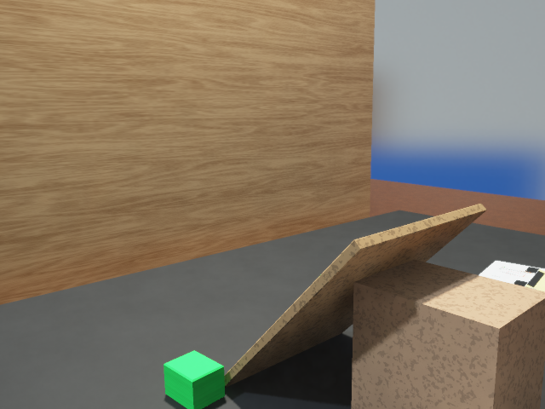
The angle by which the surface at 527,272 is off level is 0 degrees.
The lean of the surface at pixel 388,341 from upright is 0 degrees.
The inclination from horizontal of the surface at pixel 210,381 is 90 degrees.
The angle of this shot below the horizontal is 11 degrees.
